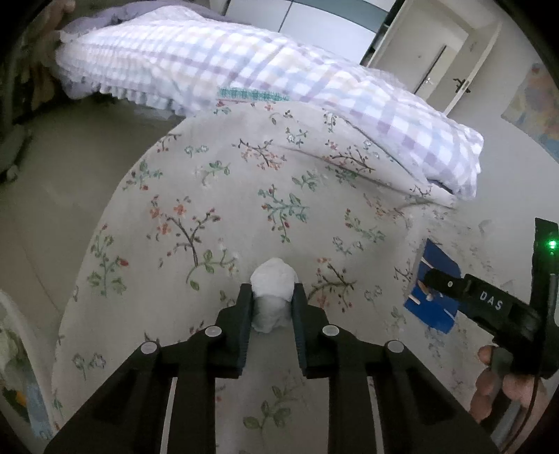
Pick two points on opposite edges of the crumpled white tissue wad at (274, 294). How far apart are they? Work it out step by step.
Real size ~ 4.0 cm
Endpoints: (273, 257), (276, 327)
Size in the image = sqrt((276 - 273)**2 + (327 - 257)**2) = 70 px
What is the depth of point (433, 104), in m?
1.60
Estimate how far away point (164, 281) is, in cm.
11.4
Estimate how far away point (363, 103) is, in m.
0.22
